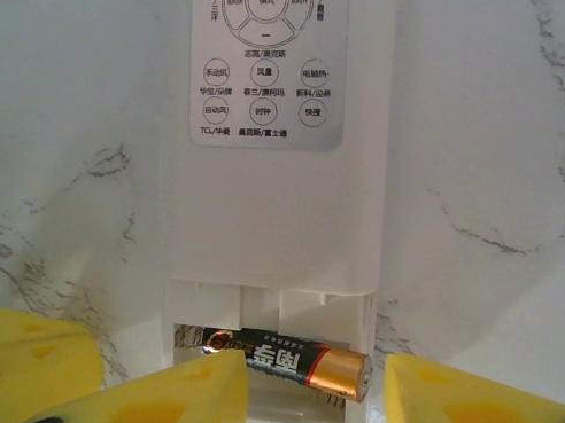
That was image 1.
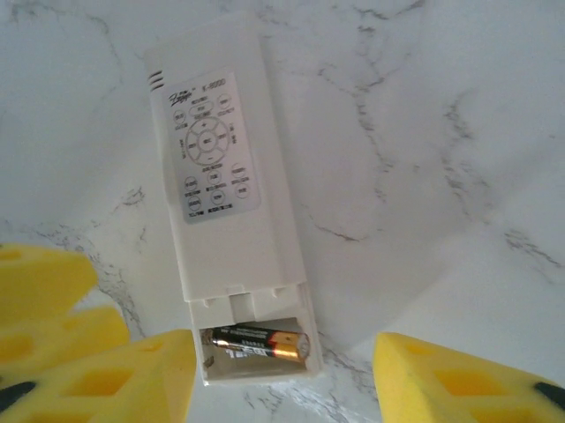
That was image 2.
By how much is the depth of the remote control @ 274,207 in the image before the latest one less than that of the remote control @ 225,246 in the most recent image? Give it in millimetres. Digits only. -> 39
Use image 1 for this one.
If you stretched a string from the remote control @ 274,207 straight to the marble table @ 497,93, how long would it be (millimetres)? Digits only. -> 61
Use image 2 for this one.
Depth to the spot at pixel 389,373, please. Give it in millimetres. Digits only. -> 80
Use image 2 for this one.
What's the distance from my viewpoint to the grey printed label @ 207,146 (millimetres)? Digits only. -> 145
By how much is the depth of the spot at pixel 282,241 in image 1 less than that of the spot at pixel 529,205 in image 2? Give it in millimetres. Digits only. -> 22
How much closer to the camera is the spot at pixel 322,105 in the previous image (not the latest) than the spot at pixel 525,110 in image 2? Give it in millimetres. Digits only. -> 29
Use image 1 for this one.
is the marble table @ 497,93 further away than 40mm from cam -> Yes
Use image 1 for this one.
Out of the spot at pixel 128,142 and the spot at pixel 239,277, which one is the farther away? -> spot at pixel 128,142
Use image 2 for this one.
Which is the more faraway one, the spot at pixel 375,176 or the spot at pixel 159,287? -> spot at pixel 159,287
